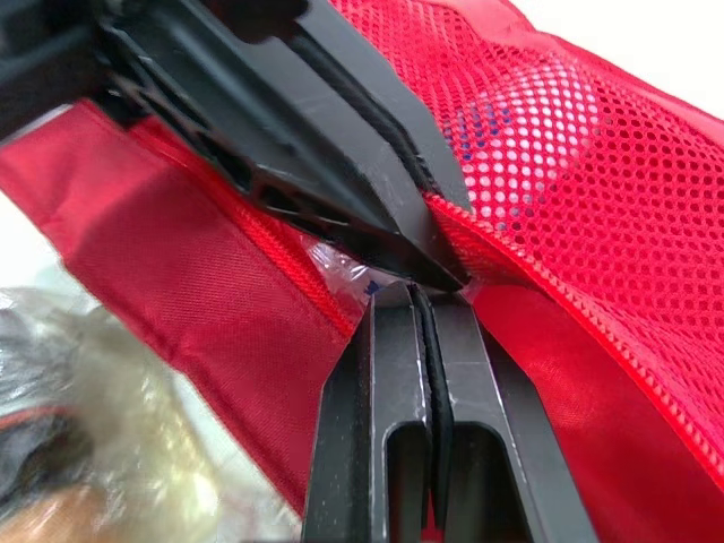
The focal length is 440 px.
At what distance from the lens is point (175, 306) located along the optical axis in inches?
4.50

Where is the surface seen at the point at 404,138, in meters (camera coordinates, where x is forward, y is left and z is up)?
(0.079, -0.007, 0.024)

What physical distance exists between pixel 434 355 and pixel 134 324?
3.23 inches

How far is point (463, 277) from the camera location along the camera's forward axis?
80mm

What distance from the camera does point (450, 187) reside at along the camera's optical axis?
0.263ft

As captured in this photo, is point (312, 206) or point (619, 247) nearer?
point (312, 206)

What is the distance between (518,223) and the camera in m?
0.115

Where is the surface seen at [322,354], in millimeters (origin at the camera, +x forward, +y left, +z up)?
(110, 10, -21)

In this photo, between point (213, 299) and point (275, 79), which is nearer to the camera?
point (275, 79)

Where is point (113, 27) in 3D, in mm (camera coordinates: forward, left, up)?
(75, 43, 42)

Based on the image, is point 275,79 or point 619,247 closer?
point 275,79

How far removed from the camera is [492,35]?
0.509 ft

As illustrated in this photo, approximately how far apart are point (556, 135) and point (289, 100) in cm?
8.3

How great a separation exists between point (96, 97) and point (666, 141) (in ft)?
0.494

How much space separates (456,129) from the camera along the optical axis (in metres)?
0.125

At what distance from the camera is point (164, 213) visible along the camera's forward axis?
0.126 metres

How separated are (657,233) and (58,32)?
0.139 meters

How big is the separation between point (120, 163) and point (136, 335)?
54 mm

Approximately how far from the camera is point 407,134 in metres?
0.079

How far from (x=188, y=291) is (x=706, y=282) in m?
0.134

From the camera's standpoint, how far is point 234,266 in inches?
4.73
